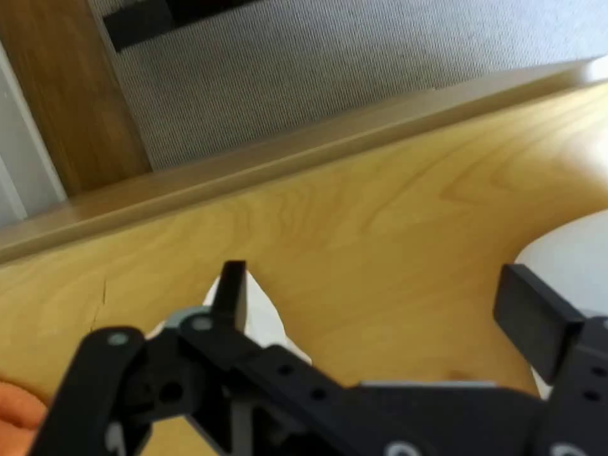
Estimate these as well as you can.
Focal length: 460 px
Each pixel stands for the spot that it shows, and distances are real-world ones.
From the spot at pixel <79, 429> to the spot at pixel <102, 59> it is 109 cm.
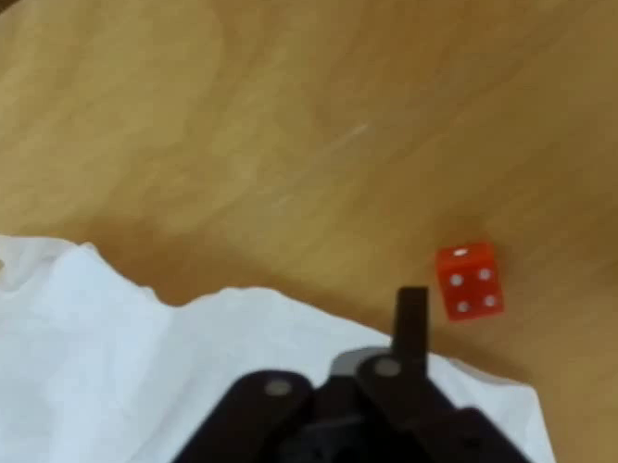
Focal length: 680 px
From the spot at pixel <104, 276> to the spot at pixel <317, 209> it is 6 cm.
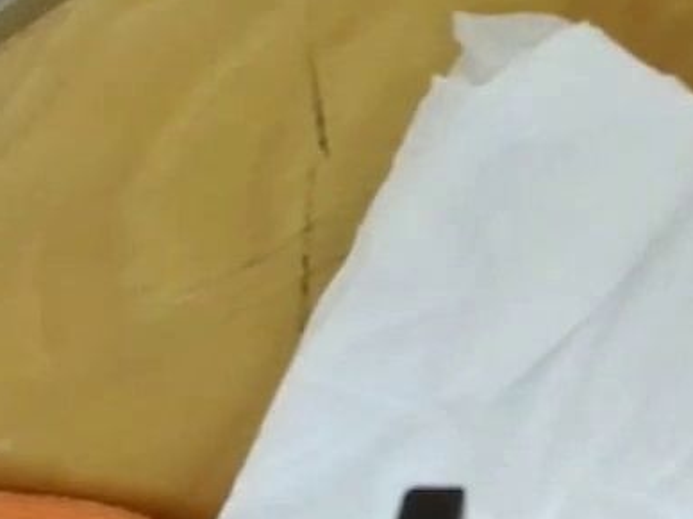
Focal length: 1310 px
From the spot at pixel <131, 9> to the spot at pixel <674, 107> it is 12 cm.
